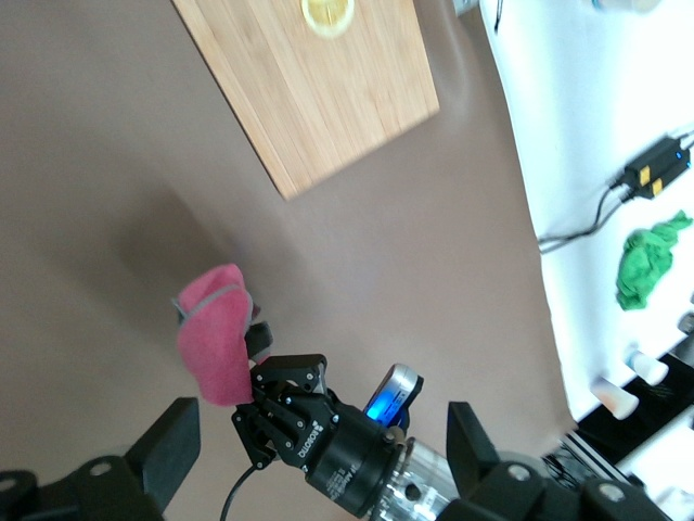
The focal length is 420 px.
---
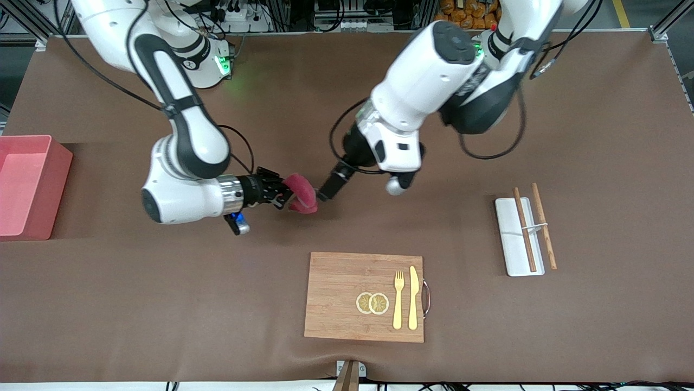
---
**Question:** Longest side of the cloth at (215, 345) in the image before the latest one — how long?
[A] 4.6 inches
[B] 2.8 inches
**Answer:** A

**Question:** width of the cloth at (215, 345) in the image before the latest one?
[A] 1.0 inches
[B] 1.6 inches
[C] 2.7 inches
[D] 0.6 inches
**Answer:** C

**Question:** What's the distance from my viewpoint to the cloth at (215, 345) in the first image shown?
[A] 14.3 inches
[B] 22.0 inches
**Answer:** A

